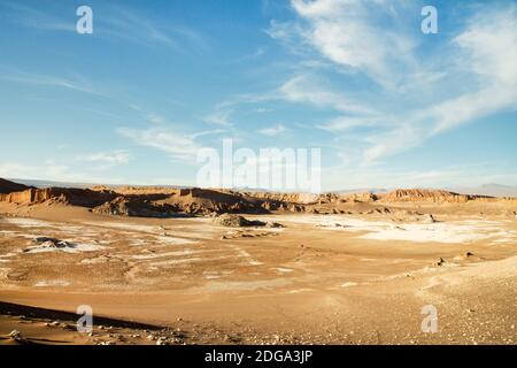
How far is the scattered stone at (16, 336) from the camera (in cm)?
707.0
